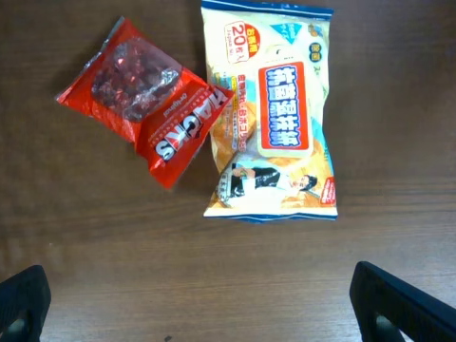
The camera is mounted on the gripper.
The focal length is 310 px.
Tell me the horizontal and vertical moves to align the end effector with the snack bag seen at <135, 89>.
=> Just 2.5 in left and 0.5 in up.
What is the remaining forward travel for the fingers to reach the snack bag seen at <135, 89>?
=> About 9.2 in along the axis.
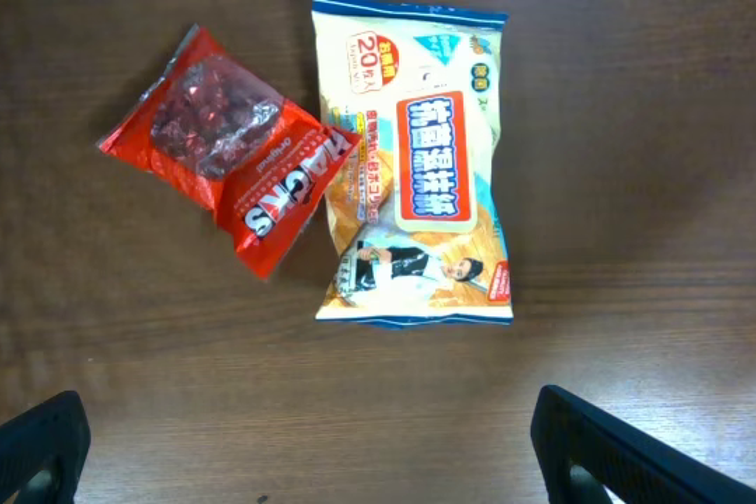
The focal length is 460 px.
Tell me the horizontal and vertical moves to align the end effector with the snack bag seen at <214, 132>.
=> Just 2.5 in left and 0.5 in up.
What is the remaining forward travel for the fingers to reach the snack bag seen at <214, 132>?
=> About 9.2 in along the axis.
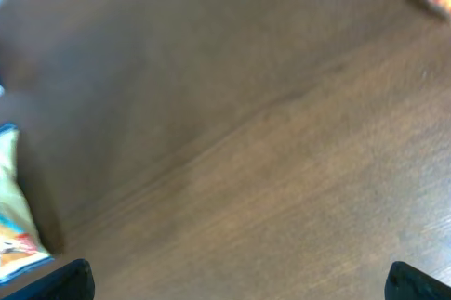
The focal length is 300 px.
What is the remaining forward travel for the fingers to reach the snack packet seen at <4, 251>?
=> About 9.3 in along the axis.
